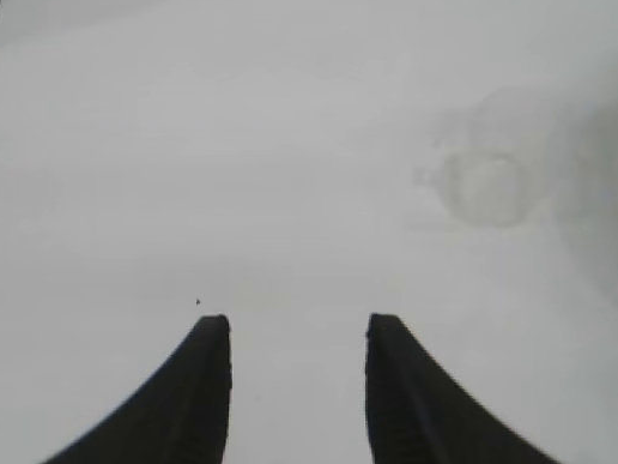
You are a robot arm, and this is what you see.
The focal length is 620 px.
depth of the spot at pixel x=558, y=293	406 mm.
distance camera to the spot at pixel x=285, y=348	391 mm.
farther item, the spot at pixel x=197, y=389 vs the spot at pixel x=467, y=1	The spot at pixel x=467, y=1.
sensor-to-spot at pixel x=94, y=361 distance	389 mm.
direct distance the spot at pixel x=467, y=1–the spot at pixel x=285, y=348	346 mm.
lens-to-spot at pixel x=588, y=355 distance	386 mm.
